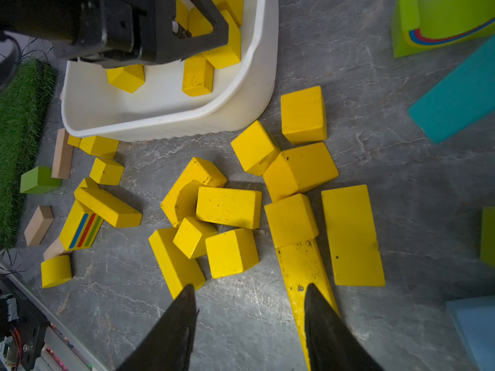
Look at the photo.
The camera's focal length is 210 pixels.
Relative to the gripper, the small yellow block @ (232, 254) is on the left.
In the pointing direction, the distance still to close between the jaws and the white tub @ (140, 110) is 21.9cm.
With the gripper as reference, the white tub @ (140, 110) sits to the left.
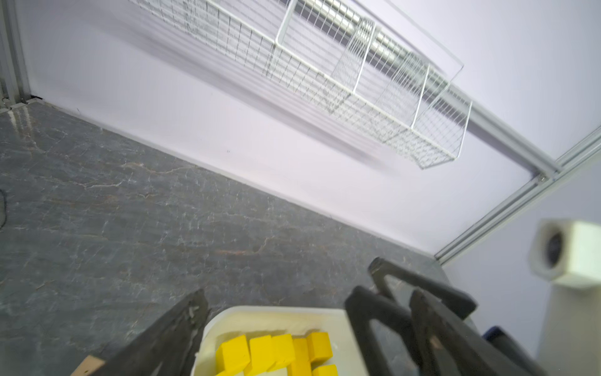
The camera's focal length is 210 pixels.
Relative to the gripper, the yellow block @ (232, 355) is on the left.
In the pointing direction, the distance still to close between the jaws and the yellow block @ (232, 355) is 7.6cm.
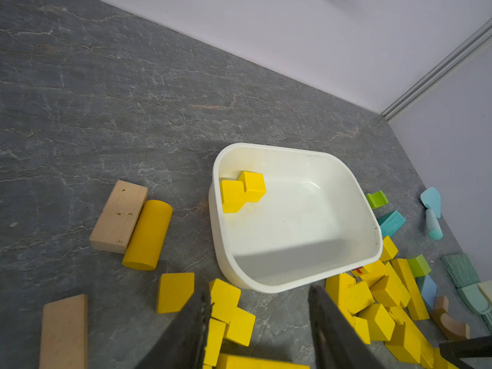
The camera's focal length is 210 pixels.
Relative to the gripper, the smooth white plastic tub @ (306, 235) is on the right.
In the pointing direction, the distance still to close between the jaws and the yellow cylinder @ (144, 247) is 8.4cm.
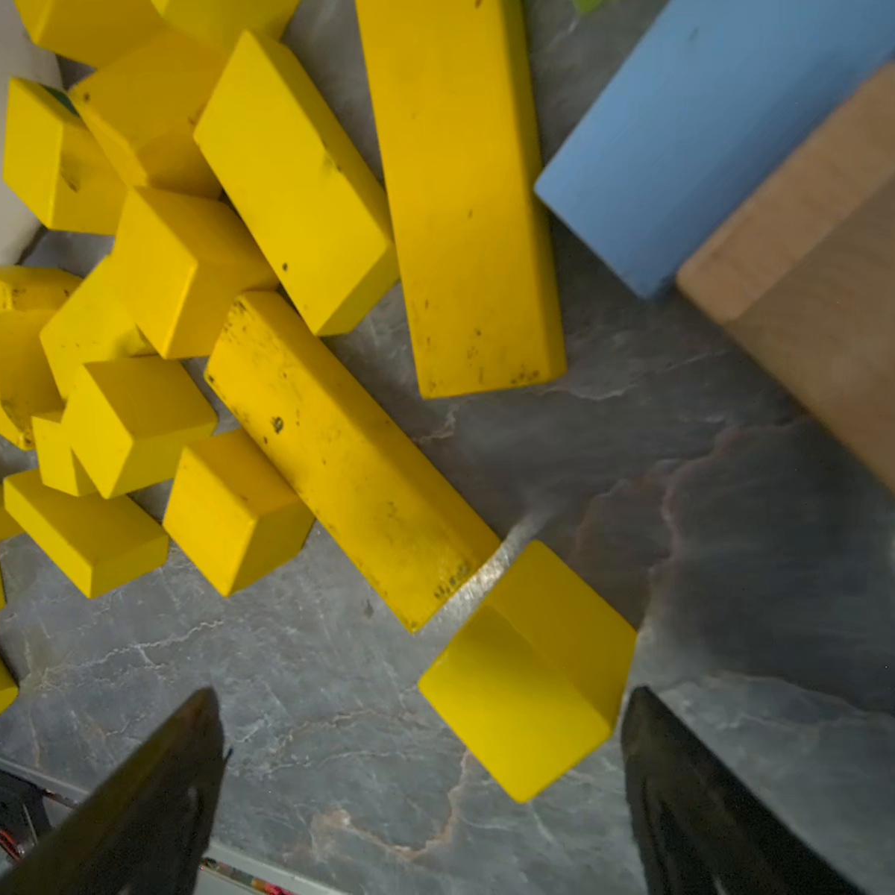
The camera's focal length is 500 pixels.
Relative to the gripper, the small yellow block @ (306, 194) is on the left.
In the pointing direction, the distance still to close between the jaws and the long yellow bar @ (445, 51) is 5.0cm.
